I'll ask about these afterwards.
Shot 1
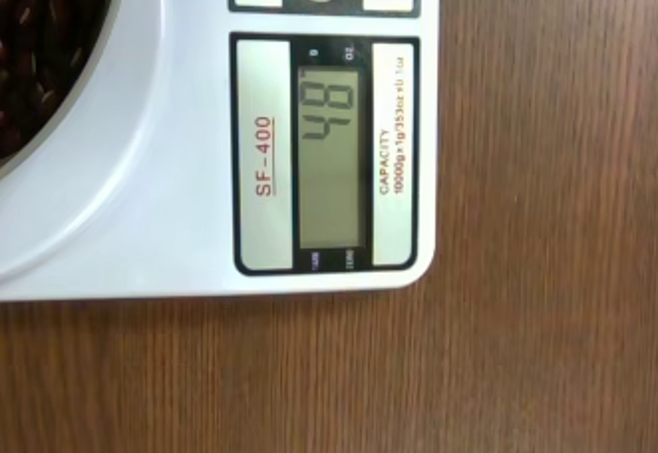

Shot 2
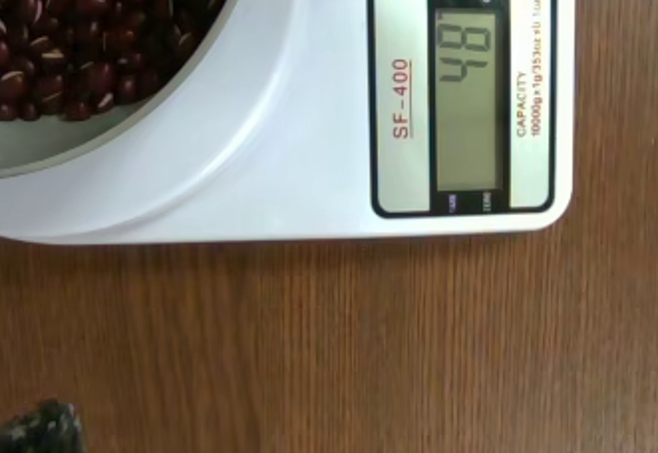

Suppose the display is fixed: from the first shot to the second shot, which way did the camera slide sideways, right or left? left
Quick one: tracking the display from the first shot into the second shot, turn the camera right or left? right
